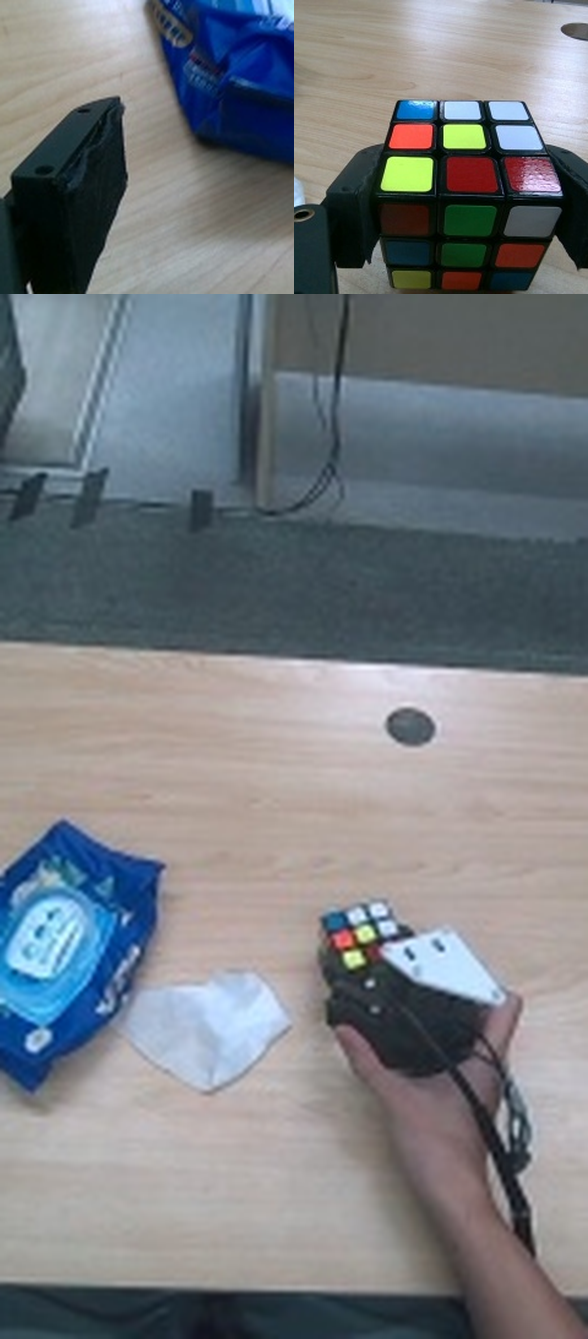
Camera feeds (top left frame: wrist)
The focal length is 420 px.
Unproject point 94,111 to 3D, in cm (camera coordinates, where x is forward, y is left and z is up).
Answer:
(9.7, 1.1, 0.8)

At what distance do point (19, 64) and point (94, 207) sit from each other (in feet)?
0.449

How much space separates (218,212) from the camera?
6.18 inches

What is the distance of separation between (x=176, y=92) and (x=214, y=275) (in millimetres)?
83

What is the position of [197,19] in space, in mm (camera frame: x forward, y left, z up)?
(171, -21, 54)

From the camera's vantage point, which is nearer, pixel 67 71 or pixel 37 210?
pixel 37 210

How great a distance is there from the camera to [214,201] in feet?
0.525

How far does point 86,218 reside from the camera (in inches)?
3.24

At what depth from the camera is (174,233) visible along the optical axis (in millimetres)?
153

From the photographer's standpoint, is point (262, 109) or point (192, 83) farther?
point (192, 83)

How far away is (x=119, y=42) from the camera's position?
213 millimetres

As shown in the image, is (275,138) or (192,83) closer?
(275,138)

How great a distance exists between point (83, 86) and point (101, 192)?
0.370 feet

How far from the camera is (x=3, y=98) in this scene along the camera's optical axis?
0.627 feet

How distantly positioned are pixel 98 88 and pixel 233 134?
7.4 centimetres

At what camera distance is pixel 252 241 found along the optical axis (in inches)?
5.90

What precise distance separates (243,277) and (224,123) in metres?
0.054

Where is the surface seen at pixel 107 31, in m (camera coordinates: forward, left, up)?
(0.218, 0.020, 0.060)

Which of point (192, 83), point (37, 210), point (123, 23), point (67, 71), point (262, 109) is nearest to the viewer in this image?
point (37, 210)

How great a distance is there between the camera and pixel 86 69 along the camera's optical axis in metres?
0.201

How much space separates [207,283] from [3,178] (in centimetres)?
8.5

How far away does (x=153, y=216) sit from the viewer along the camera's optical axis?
157 millimetres

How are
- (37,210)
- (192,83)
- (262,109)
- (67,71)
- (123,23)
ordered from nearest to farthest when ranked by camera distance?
(37,210) → (262,109) → (192,83) → (67,71) → (123,23)
